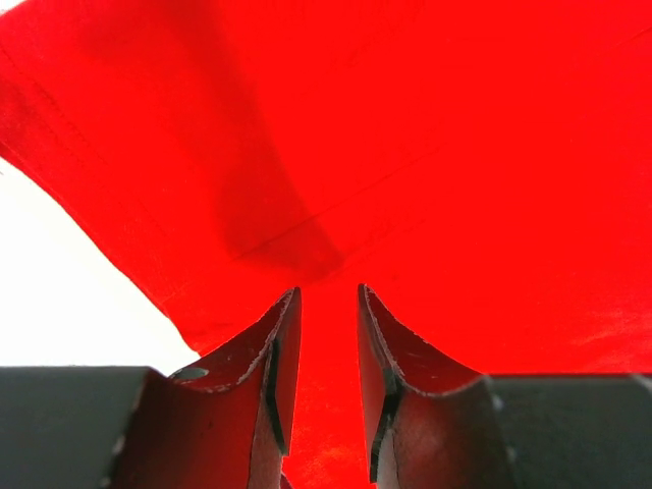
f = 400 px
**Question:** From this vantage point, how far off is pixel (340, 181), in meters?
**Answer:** 0.152 meters

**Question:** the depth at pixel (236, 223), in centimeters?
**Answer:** 15.7 centimeters

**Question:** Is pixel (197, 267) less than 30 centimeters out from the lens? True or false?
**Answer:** True

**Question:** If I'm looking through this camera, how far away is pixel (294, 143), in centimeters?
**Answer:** 14.4 centimeters

